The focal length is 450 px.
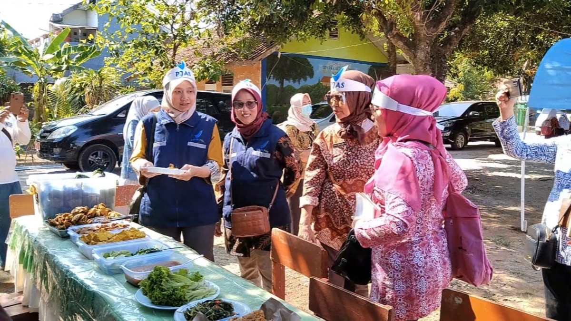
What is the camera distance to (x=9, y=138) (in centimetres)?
390

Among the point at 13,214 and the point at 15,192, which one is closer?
the point at 13,214

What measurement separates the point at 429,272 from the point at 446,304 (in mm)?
148

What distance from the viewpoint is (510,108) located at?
2.18 meters

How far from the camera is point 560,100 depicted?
454 cm

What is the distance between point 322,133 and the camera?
268 cm

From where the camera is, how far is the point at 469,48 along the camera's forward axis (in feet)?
36.6

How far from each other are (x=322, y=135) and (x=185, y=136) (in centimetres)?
85

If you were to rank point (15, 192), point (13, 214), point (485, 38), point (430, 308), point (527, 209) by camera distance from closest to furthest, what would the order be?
1. point (430, 308)
2. point (13, 214)
3. point (15, 192)
4. point (527, 209)
5. point (485, 38)

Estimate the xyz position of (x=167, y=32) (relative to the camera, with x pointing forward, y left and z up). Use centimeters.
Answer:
(993, 260, 284)

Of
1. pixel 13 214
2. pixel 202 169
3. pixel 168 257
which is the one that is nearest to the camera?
pixel 168 257

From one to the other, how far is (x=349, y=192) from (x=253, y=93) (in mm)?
918

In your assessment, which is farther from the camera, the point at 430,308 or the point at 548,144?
the point at 548,144

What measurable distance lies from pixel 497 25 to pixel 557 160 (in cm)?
1028

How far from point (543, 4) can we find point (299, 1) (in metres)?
3.61

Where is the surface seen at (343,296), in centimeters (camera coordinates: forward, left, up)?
(178, -23, -54)

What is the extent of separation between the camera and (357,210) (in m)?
1.85

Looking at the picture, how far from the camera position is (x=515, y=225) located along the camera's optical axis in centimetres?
623

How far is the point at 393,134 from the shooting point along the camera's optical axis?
183 centimetres

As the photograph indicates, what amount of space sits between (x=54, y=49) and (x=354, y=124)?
12966 mm

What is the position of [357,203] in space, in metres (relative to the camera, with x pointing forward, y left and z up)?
(1.86, -0.30, -0.18)

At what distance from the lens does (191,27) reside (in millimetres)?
9766

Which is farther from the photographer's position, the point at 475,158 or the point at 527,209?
the point at 475,158
